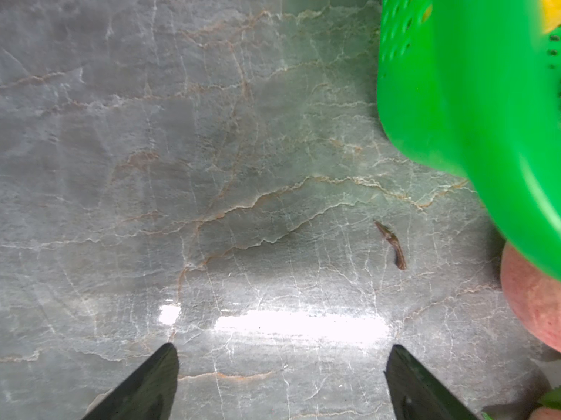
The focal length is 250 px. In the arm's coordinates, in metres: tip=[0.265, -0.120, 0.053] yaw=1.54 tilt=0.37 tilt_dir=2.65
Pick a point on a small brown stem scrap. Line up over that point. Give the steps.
Small brown stem scrap: at (390, 236)
Spot straight below the gripper: (264, 302)
Gap right in the image ~ 0.071 m
Gap up in the image ~ 0.033 m
Image right, in the arm's axes = (cos(yaw), sin(yaw)) = (cos(1.54), sin(1.54)) = (0.031, 1.000)
Image up, in the arm's axes = (-sin(yaw), cos(yaw)) = (-1.000, 0.031)
Move = gap right * image right + gap up * image up = 0.071 * (0.031, 1.000) + 0.033 * (-1.000, 0.031) = (-0.031, 0.072) m
New position = tip + move = (0.265, -0.120) + (-0.031, 0.072) = (0.234, -0.048) m
Length of the move = sqrt((-0.031)**2 + 0.072**2) = 0.078 m
Lined up before the move (within 0.02 m)? 0.078 >= 0.02, so no
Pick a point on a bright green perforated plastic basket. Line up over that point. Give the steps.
Bright green perforated plastic basket: at (503, 103)
Spot straight below the gripper: (264, 302)
Gap right in the image ~ 0.030 m
Gap up in the image ~ 0.074 m
Image right, in the arm's axes = (cos(yaw), sin(yaw)) = (cos(1.54), sin(1.54)) = (0.031, 1.000)
Image up, in the arm's axes = (-sin(yaw), cos(yaw)) = (-1.000, 0.031)
Move = gap right * image right + gap up * image up = 0.030 * (0.031, 1.000) + 0.074 * (-1.000, 0.031) = (-0.073, 0.032) m
New position = tip + move = (0.265, -0.120) + (-0.073, 0.032) = (0.192, -0.088) m
Length of the move = sqrt((-0.073)**2 + 0.032**2) = 0.080 m
Lined up before the move (within 0.02 m)? 0.080 >= 0.02, so no
